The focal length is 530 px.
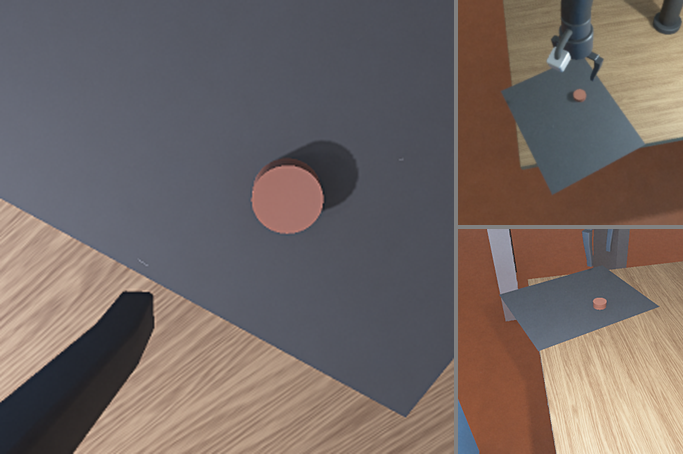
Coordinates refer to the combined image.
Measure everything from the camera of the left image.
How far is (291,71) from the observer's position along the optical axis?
0.250 meters

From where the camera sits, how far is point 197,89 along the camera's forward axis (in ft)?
0.845

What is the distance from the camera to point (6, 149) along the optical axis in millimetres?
278

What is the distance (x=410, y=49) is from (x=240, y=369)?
19.8 centimetres

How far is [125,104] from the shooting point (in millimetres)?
264

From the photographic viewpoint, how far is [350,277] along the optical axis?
0.942ft

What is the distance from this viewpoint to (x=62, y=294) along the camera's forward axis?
0.307m

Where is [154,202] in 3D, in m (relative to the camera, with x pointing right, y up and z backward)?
(-0.037, 0.014, -0.282)

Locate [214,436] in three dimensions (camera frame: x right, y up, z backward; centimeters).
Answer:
(-0.6, -12.4, -33.3)

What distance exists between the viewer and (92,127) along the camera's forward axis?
0.270 m

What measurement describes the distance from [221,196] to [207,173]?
1.4 cm

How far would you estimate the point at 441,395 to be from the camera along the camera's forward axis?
310mm

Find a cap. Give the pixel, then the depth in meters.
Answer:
(286, 196), 0.258 meters
